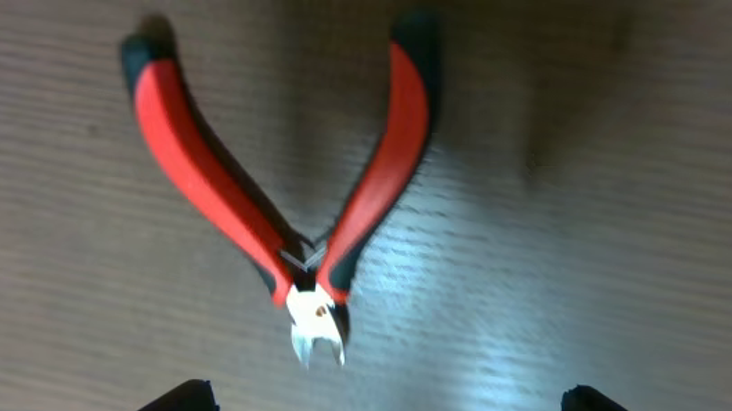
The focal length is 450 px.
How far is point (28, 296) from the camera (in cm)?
16.8
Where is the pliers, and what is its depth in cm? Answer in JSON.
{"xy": [309, 285], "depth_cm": 13.9}
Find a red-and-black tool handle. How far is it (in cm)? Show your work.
Position in the image: (191, 166)
Edge pixels: (127, 38), (279, 305)
Size in pixels = √((279 - 127)² + (305 - 38)²) = 307 px
Physical size ≈ 8.3 cm
Distance from the camera = focal length · physical size / size in pixels = 450 · 8.3 / 307 = 12.2 cm
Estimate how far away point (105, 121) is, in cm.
13.6
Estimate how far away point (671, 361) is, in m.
0.143
